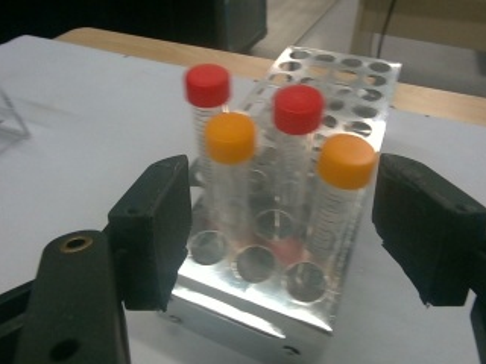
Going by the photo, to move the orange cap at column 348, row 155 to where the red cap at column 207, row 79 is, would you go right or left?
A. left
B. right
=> A. left
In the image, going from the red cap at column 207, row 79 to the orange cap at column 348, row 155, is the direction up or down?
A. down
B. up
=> A. down
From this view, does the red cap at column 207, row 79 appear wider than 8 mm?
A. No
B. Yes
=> B. Yes
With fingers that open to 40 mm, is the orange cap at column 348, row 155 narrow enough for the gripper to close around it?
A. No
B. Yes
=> B. Yes
